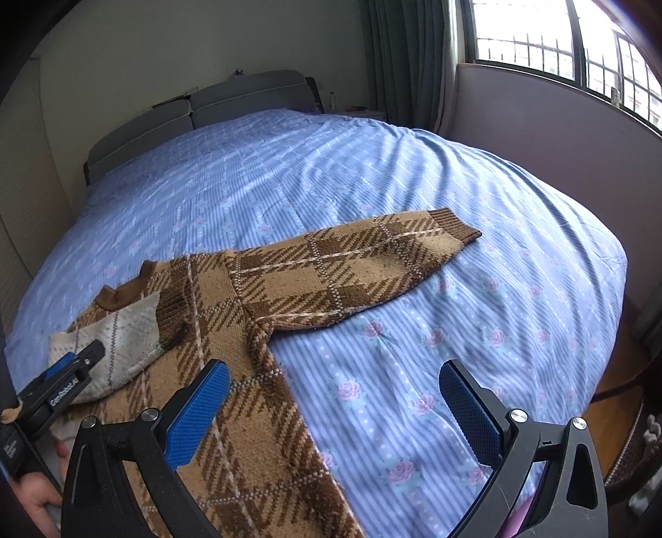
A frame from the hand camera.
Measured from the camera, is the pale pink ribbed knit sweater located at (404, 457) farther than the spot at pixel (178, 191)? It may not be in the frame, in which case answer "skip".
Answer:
skip
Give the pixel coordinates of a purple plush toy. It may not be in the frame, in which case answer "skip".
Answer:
skip
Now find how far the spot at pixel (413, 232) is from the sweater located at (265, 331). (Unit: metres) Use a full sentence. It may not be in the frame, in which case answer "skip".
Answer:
The real-world distance between the sweater located at (265, 331) and the spot at pixel (413, 232) is approximately 0.223 m.
